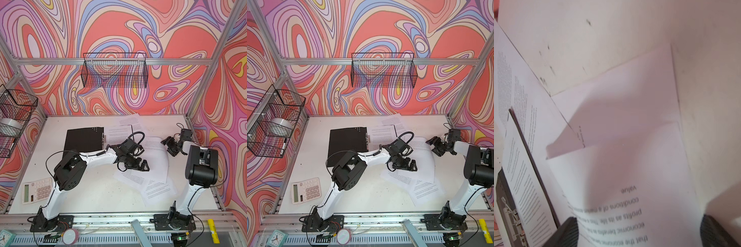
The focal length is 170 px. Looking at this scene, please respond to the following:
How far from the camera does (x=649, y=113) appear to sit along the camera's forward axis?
0.106 meters

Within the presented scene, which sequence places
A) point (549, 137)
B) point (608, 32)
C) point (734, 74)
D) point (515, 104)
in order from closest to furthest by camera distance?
point (734, 74)
point (608, 32)
point (549, 137)
point (515, 104)

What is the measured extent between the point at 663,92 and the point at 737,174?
5.5cm

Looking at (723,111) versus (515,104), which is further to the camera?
(515,104)

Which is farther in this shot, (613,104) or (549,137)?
(549,137)

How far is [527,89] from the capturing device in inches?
9.87

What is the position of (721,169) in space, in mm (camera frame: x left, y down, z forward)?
(-52, 22, 78)

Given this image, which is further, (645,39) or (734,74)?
(645,39)

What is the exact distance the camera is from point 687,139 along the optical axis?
90 mm

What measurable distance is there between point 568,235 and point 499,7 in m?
0.318

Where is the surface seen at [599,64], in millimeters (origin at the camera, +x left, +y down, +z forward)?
(13, -42, 134)

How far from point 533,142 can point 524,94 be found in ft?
0.216

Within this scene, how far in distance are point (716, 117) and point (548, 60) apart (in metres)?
0.176

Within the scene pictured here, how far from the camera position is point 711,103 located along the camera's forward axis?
78mm

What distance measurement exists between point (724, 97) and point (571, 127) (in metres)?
0.143

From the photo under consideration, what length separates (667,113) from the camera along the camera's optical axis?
0.096 metres

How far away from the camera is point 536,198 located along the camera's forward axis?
0.992 ft

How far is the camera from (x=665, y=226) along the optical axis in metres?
0.110

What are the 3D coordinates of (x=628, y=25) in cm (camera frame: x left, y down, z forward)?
(-0.8, -5.7, 10.8)

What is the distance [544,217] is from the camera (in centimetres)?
28.6

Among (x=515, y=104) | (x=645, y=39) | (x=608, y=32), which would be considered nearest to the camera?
(x=645, y=39)

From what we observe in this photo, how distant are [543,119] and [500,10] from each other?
0.582 feet

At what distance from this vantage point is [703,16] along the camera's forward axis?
0.248ft
